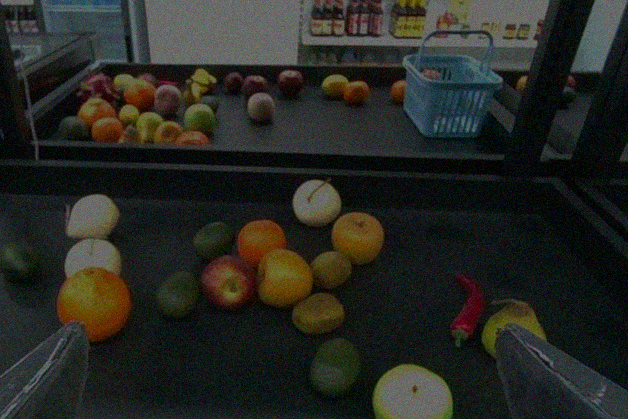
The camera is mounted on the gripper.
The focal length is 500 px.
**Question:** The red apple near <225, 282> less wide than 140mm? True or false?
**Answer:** true

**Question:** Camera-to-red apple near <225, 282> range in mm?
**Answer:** 712mm

